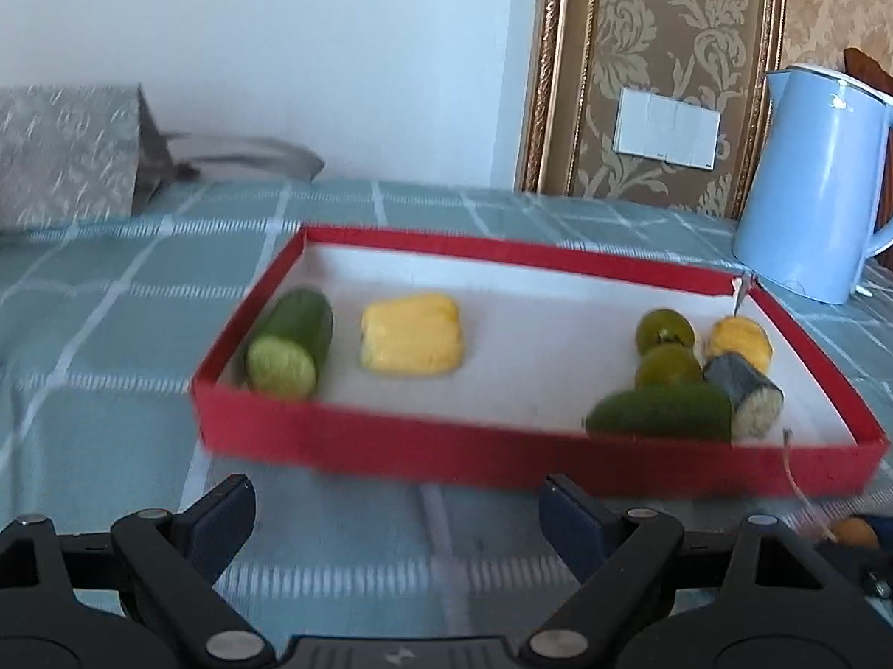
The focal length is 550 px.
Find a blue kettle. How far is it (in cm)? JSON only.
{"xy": [807, 231], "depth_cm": 42.1}
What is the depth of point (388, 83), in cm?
67.7
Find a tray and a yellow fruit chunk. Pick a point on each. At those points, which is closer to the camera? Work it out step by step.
Tray: pixel (549, 317), depth: about 32.3 cm
Yellow fruit chunk: pixel (410, 334), depth: about 25.3 cm
Depths: 25.3 < 32.3
Closer: yellow fruit chunk
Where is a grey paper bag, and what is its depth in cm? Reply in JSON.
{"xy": [29, 158], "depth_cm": 37.5}
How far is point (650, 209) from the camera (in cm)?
59.6
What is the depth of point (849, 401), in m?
0.218
